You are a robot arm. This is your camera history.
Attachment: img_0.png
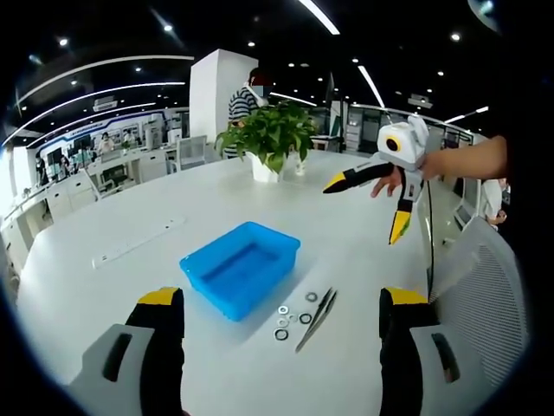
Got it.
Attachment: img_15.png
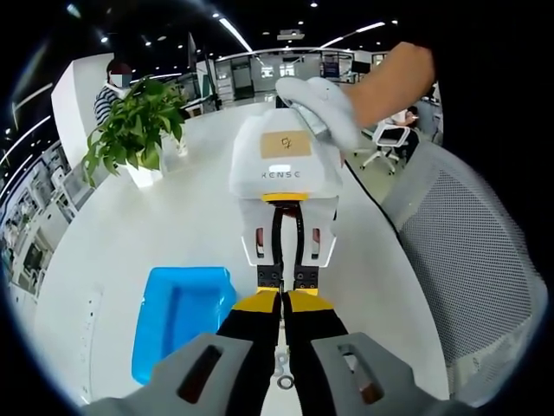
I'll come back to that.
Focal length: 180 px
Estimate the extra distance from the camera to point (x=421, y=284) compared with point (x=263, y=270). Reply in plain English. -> About 5.8 centimeters further away.
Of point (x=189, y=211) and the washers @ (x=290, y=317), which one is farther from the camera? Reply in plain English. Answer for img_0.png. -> Point (x=189, y=211) lies farther out.
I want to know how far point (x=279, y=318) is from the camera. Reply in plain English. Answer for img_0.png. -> It's roughly 22.1 centimeters from the lens.
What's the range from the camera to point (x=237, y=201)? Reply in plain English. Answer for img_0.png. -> Its depth is about 57.7 centimeters.
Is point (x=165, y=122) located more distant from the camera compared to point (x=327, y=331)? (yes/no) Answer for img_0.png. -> yes
